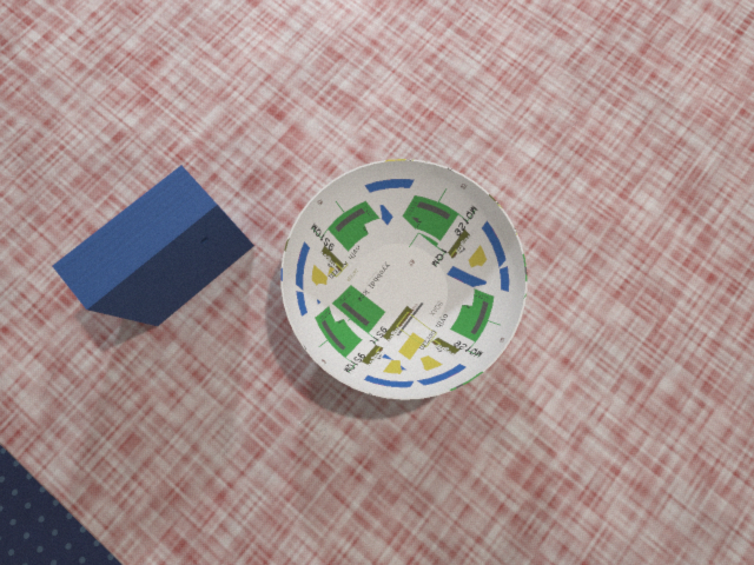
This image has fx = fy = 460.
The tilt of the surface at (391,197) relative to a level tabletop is 55°.
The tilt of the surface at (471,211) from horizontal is 61°.
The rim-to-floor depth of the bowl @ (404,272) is 54 millimeters.
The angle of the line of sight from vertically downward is 12°.
